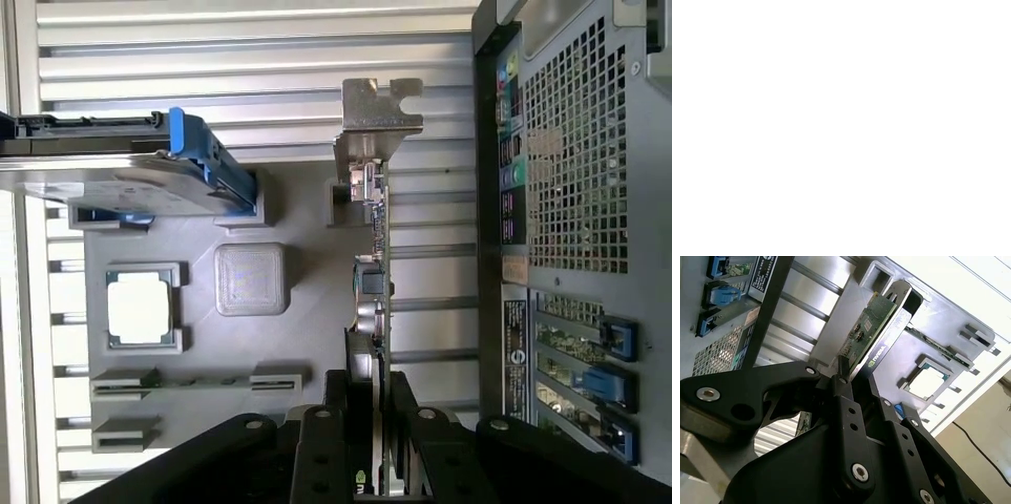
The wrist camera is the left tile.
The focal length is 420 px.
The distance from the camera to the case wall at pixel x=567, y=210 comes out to 8.1 inches.
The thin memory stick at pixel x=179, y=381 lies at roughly 11.9 inches from the camera.
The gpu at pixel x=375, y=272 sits 6.6 inches from the camera.
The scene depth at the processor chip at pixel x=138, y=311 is 11.3 inches.
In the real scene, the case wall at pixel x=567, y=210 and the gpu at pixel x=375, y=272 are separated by 4.4 inches, point to point.
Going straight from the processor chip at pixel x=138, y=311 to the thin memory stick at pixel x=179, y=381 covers 2.3 inches.
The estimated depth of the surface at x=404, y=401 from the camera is 5.2 inches.
